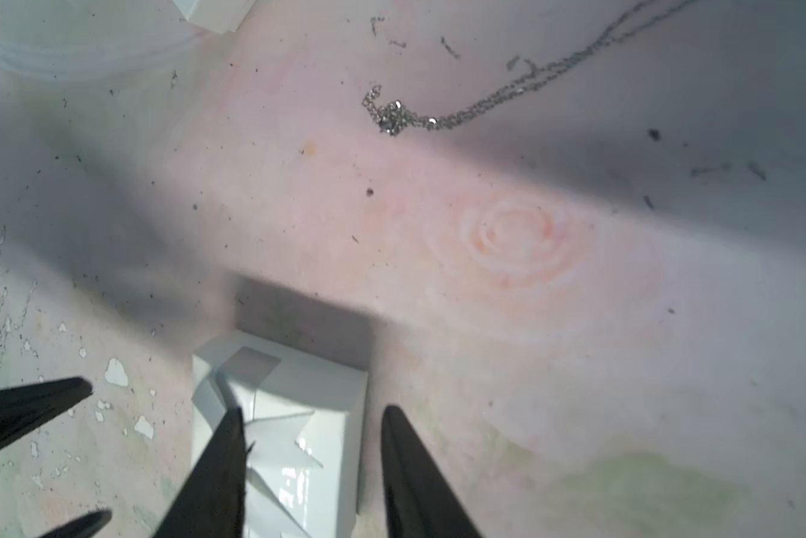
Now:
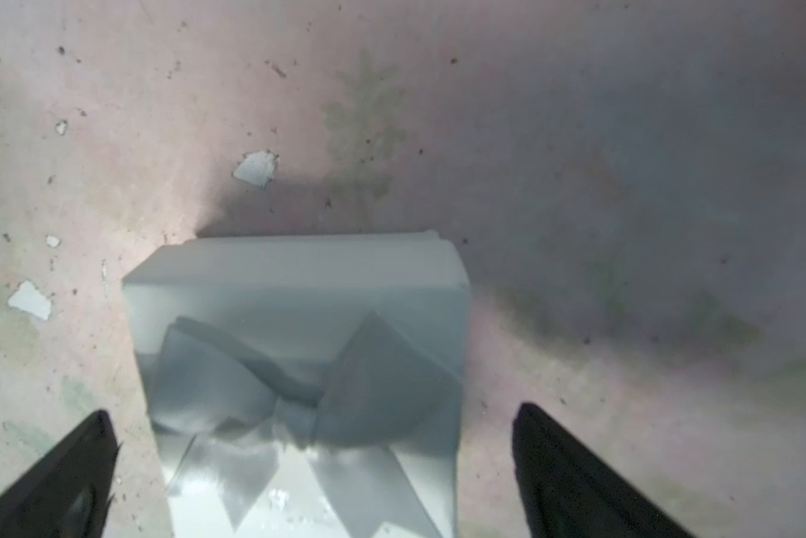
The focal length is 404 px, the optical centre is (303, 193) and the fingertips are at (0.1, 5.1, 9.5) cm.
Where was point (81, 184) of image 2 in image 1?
[163, 360]
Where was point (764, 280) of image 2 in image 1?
[520, 416]
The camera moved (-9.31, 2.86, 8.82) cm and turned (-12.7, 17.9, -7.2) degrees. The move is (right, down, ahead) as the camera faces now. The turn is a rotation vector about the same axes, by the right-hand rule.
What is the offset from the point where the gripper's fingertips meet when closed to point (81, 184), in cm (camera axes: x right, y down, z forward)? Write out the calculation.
Match in image 1: (163, 360)
Lens distortion: small
With the camera's turn undone = (163, 360) rotated by (12.7, -17.9, 7.2) degrees = (-4, 253)
Parallax in x = -4 - 81 = -85 px
Pixels from centre = -4 - 303 = -307 px
Depth = (focal length × move right - pixels from centre × move ahead) / parallax = (404 × (-9.31) - (-307) × 8.82) / (-85) = (-3761.24 - (-2707.74)) / (-85) = -1053.5 / (-85) = 12.4 cm
Right of the camera = (x - centre x) × depth / focal length = (81 - 303) × 12.4 / 404 = -6.8 cm
Down from the camera = (y - centre y) × depth / focal length = (184 - 193) × 12.4 / 404 = -0.3 cm
From the fingertips = (right, down, depth) - fingertips = (-6.8, -0.3, 12.4) - (0.1, 5.1, 9.5) = (-6.9, -5.4, 2.9) cm
Would the fingertips close on that exact spot? no
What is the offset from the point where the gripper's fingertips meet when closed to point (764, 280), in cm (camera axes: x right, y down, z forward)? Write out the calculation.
Match in image 1: (520, 416)
Lens distortion: small
With the camera's turn undone = (520, 416) rotated by (12.7, -17.9, 7.2) degrees = (347, 309)
Parallax in x = 347 - 764 = -417 px
Pixels from centre = 347 - 303 = 44 px
Depth = (focal length × move right - pixels from centre × move ahead) / parallax = (404 × (-9.31) - 44 × 8.82) / (-417) = (-3761.24 - 388.08) / (-417) = -4149.32 / (-417) = 10.0 cm
Right of the camera ≈ 11.5 cm
Down from the camera ≈ 2.0 cm
From the fingertips = (right, down, depth) - fingertips = (11.5, 2.0, 10.0) - (0.1, 5.1, 9.5) = (11.4, -3.1, 0.5) cm
Would the fingertips close on that exact spot? no
